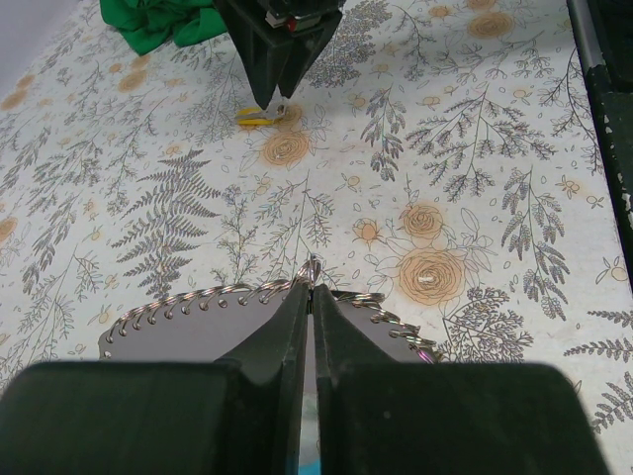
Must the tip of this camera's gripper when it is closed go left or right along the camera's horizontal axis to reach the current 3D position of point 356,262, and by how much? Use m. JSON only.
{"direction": "right", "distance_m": 0.029}

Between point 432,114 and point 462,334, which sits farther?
point 432,114

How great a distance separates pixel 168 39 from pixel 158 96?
12.1cm

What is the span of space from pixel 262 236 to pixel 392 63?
20.6 centimetres

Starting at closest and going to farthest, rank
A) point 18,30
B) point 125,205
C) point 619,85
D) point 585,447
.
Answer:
point 585,447, point 619,85, point 125,205, point 18,30

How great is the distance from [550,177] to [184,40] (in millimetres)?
439

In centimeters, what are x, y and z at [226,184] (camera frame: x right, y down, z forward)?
(-8.0, -5.0, 33.2)

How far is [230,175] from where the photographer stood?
0.34 meters

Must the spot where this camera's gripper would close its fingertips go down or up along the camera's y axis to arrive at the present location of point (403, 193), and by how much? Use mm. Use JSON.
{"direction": "up", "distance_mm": 54}

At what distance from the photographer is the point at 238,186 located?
0.33m

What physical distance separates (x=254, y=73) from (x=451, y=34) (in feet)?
0.62

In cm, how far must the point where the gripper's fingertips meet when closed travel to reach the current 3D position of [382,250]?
12.1

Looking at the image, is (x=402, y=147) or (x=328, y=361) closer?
(x=328, y=361)

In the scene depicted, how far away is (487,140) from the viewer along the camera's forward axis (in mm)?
284

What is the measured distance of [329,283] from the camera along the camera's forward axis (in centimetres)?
25.8

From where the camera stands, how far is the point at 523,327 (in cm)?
21.3

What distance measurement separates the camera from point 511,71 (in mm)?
313

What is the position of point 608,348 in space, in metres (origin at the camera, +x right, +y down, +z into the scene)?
(0.150, 0.055, 0.197)

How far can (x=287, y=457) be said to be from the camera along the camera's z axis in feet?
0.23

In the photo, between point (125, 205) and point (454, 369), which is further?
point (125, 205)

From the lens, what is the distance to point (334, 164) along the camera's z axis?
0.31 meters

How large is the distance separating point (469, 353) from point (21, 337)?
1.097 ft

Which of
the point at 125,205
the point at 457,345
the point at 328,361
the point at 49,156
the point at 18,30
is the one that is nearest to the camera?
the point at 328,361

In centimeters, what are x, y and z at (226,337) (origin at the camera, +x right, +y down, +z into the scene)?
(-4.3, 4.5, 18.0)

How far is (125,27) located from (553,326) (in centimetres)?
61.2

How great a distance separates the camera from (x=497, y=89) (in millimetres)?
307

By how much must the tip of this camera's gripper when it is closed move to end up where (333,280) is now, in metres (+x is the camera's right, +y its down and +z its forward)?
(0.014, 0.007, 0.109)
